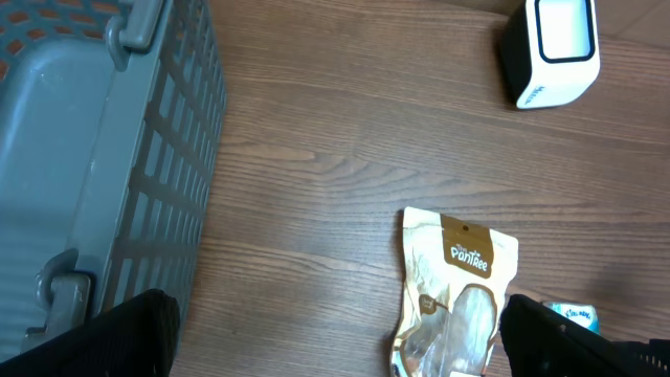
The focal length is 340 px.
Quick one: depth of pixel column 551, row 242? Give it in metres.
Its depth is about 0.426 m.
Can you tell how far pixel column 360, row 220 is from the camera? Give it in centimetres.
I'd say 40.7 cm.
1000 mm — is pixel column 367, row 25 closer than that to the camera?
yes
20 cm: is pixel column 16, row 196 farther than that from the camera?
yes
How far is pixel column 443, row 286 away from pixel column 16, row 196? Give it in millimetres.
The distance is about 467 mm.
